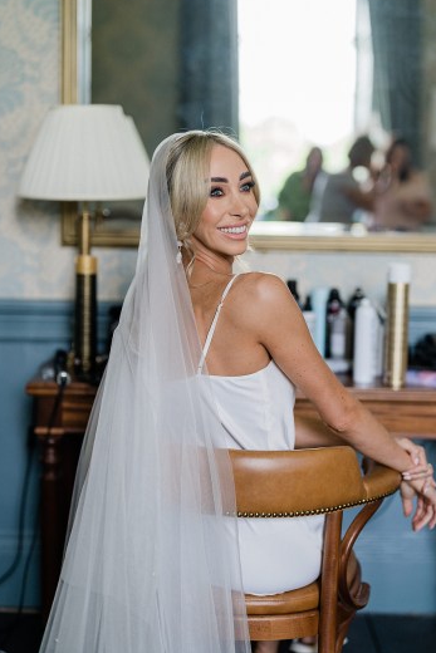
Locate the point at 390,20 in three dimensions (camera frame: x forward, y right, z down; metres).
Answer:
(2.90, 0.52, -0.93)

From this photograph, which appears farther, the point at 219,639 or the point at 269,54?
the point at 269,54

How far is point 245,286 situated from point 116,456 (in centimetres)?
43

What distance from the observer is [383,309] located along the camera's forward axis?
2.99 m

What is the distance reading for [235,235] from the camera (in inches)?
82.1

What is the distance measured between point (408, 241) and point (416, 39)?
2.01 feet

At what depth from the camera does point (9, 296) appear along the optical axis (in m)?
3.07

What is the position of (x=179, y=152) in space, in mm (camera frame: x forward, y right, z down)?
(2042, -83, -370)

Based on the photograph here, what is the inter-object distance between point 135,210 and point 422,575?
1511 millimetres

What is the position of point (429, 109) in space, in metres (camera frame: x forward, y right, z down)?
(2.93, 0.64, -0.66)

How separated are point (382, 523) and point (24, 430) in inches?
47.7

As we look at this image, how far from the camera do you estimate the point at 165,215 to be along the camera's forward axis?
200cm

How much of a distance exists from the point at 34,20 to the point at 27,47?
0.08 metres

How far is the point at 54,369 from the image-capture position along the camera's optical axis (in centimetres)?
279

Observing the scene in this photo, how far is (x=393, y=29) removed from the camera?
290cm

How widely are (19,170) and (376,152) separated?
111cm

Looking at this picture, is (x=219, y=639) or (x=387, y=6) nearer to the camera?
(x=219, y=639)

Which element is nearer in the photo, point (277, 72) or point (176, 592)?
point (176, 592)

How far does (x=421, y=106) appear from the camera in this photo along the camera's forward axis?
9.61ft

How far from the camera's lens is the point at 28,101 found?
117 inches

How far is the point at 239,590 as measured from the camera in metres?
1.93
